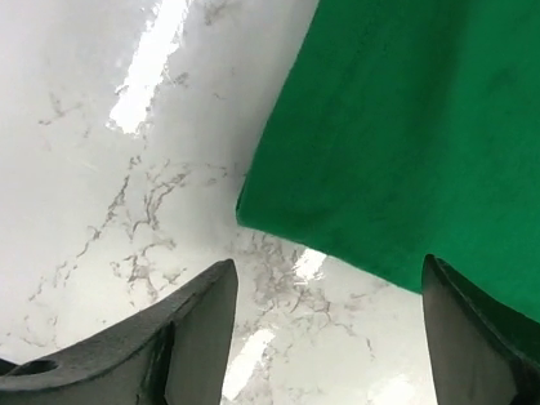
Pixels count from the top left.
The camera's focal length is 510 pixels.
Query: Distance from the jaw tips to the green cloth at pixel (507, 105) along the approach axis (mm)? Digits only.
Result: 35
Query: Is the green cloth on the gripper's right or left side?
Result: right
